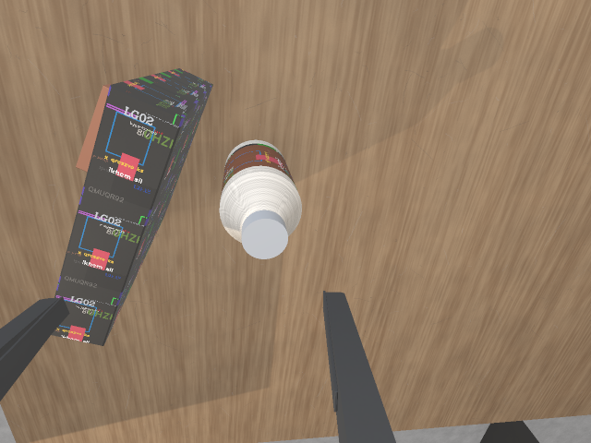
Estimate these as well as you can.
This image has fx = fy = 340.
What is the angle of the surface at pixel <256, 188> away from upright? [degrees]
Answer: 32
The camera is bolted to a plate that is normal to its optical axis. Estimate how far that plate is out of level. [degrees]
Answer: 28
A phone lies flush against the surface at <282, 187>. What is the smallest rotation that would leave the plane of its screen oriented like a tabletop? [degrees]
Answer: 58
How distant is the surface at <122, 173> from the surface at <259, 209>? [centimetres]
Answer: 9.2
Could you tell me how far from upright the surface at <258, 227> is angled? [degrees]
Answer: 90
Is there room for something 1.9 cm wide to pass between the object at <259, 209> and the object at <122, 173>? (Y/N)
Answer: Y
